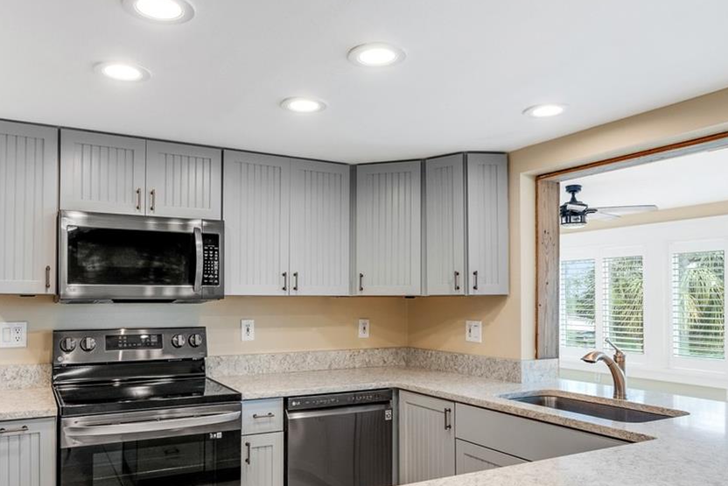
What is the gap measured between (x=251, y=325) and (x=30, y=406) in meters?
1.40

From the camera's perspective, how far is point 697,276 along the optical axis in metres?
5.47

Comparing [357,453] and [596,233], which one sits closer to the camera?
[357,453]

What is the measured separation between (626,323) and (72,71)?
5.51 metres

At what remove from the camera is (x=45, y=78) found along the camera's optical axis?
224cm

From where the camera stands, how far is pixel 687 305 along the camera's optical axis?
5.51 meters

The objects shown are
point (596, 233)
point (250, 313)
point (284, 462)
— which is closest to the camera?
point (284, 462)

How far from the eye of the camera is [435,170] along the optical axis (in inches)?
140

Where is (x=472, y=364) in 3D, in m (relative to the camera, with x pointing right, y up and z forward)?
(0.65, -0.76, 3.60)

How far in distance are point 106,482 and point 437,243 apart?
214 cm

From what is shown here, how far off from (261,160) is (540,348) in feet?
6.31

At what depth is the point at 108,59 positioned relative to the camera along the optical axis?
210cm

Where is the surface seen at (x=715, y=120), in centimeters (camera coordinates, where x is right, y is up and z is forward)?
(140, 48, 253)

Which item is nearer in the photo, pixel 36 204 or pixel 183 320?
pixel 36 204

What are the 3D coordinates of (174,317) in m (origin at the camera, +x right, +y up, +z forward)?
(-1.09, -0.44, 3.30)

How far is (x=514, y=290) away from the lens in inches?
133

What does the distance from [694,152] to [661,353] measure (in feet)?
11.3

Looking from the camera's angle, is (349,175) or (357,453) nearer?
(357,453)

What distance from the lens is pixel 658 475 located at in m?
1.45

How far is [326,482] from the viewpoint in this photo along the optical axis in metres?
2.97

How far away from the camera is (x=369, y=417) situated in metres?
3.14

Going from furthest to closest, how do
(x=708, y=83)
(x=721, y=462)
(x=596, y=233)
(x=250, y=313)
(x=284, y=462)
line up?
(x=596, y=233) → (x=250, y=313) → (x=284, y=462) → (x=708, y=83) → (x=721, y=462)

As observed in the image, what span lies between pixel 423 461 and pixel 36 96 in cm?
250
